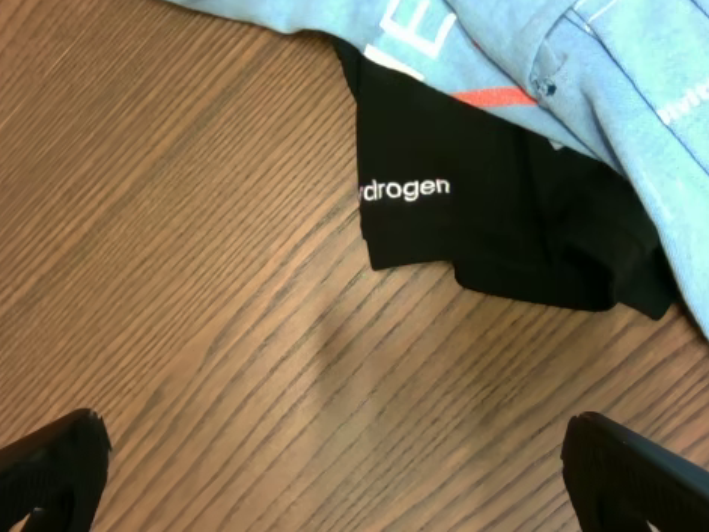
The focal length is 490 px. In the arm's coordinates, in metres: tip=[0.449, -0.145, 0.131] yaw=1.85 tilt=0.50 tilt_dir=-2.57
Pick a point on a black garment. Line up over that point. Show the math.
Black garment: pixel (505, 216)
Going straight down, the gripper lands at: (380, 346)
Offset right in the picture ≈ 0.056 m
Offset up in the picture ≈ 0.060 m
Picture right, in the arm's axes = (cos(yaw), sin(yaw)) = (cos(1.85), sin(1.85)) = (-0.276, 0.961)
Picture up, in the arm's axes = (-sin(yaw), cos(yaw)) = (-0.961, -0.276)
Move = offset right × picture right + offset up × picture up = 0.056 × (-0.276, 0.961) + 0.060 × (-0.961, -0.276) = (-0.073, 0.037) m
Goal = tip + move = (0.449, -0.145) + (-0.073, 0.037) = (0.376, -0.108) m
Distance to move = √((-0.073)² + 0.037²) = 0.082 m
Lined up before the move (within 0.02 m)? 0.082 ≥ 0.02, so no
